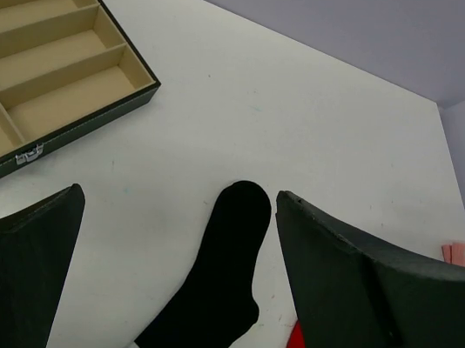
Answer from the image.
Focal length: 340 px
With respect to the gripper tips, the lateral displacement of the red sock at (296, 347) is 0.135 metres right.
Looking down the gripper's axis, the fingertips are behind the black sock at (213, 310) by 0.031 metres.
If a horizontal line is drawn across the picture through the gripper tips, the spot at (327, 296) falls below it.
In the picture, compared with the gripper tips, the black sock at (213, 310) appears lower.
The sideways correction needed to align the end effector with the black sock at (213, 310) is 0.031 metres right.
